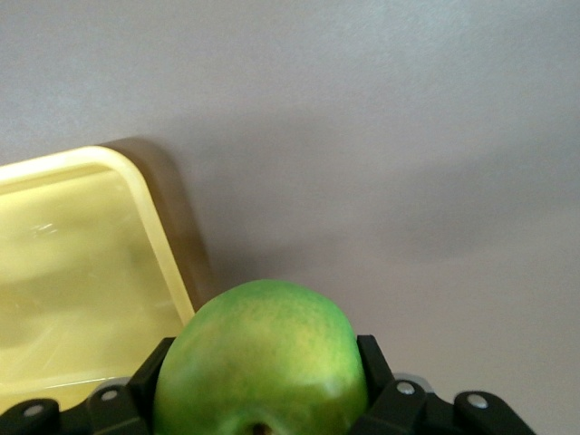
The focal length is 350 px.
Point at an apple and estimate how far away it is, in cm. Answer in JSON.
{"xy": [261, 358], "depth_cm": 10.6}
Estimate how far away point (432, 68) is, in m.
0.255
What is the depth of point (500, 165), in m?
0.279
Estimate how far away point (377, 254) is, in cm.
31.3
